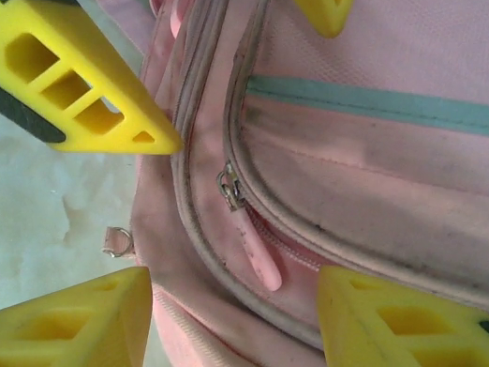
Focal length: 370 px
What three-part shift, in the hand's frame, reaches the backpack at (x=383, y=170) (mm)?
Right: 48 millimetres, then up: 14 millimetres, then forward: 35 millimetres.
